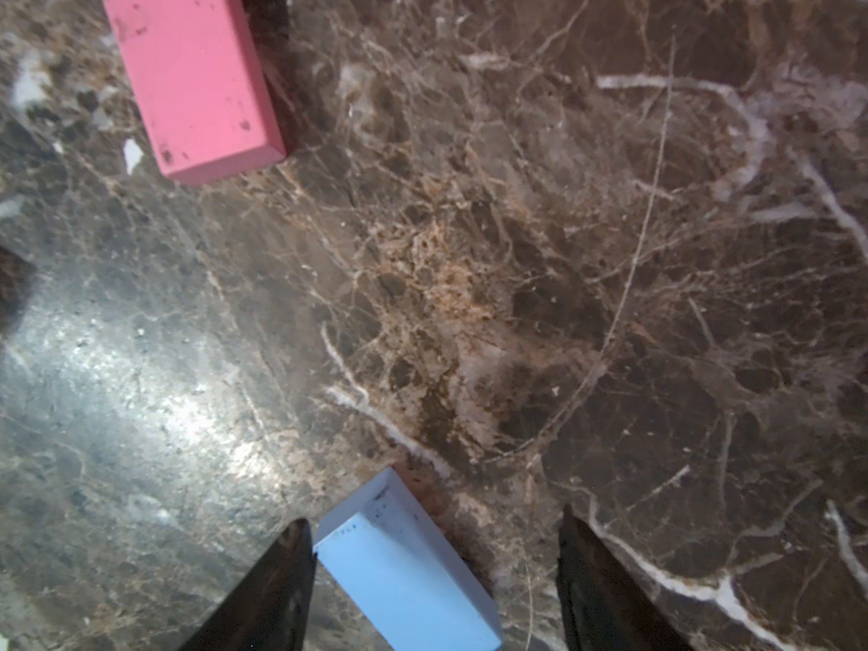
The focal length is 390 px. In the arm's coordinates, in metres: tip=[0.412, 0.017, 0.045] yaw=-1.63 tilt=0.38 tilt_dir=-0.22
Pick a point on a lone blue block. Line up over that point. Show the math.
Lone blue block: at (407, 570)
Where the gripper would land: (428, 474)
Error right in the image ≈ -0.007 m
Error up in the image ≈ -0.021 m
Image right, in the arm's axes = (cos(yaw), sin(yaw)) = (cos(-1.63), sin(-1.63)) = (-0.059, -0.998)
Image up, in the arm's axes = (-sin(yaw), cos(yaw)) = (0.998, -0.059)
Move = error right × image right + error up × image up = -0.007 × (-0.059, -0.998) + (-0.021) × (0.998, -0.059) = (-0.021, 0.008) m
New position = tip + move = (0.412, 0.017) + (-0.021, 0.008) = (0.391, 0.025) m
Distance to move = √((-0.021)² + 0.008²) = 0.022 m
Already lined up (within 0.02 m)? 0.022 ≥ 0.02, so no
